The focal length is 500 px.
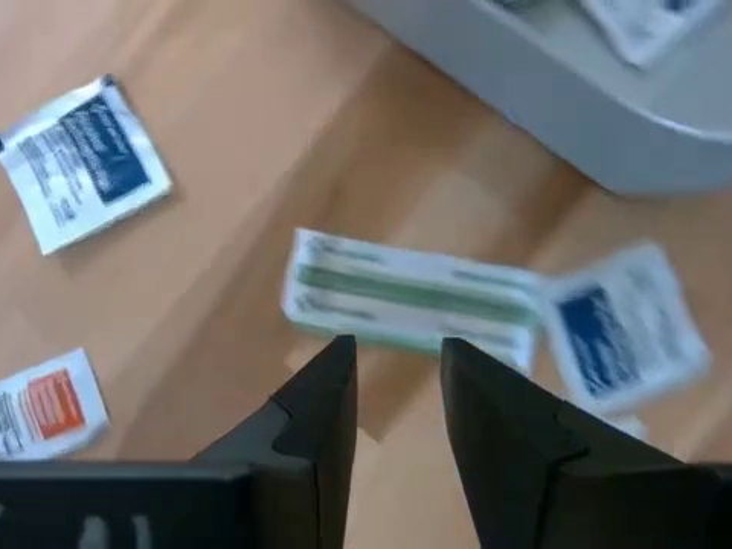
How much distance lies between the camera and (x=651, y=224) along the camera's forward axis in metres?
0.17

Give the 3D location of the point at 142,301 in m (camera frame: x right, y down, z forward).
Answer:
(-0.080, 0.009, 0.175)

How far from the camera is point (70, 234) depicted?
0.17 metres

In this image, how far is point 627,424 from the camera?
173mm

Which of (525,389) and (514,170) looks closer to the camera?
(525,389)

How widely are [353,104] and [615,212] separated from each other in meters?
0.10

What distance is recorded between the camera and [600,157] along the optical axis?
0.16m

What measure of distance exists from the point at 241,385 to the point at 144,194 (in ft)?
0.25

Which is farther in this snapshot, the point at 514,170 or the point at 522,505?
the point at 514,170

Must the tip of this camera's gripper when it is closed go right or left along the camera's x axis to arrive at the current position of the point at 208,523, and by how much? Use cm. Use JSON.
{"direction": "left", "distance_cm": 2.0}

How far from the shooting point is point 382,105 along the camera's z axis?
17.6 cm

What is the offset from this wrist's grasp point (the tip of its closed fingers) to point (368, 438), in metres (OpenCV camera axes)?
(-0.008, 0.038, 0.064)

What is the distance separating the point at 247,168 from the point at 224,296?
0.05 m

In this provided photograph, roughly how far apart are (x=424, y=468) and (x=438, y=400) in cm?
2.5

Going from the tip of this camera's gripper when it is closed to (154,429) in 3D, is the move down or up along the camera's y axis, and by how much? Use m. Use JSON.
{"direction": "down", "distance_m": 0.035}

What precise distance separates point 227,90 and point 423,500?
0.16 m

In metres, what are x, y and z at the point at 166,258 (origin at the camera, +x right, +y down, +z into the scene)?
(-0.071, -0.006, 0.176)

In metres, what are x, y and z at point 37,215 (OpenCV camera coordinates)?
(-0.117, -0.021, 0.174)

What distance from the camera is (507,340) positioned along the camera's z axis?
0.570 ft

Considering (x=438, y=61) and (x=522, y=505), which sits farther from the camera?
(x=438, y=61)

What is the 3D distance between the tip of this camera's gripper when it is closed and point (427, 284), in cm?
6.8

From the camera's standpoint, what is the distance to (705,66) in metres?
0.17

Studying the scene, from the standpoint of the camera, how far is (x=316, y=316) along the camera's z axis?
0.572 feet

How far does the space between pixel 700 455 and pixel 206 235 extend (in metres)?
0.19

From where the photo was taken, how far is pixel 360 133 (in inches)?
6.93
